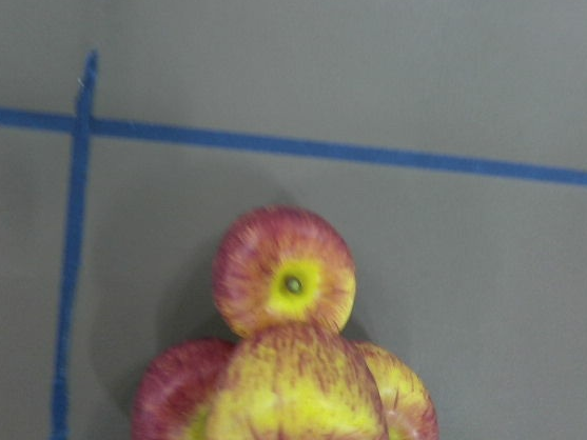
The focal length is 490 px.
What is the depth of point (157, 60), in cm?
27.2
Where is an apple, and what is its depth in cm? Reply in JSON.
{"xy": [282, 261], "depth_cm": 21.8}
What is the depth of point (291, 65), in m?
0.283
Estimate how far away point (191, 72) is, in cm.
27.5
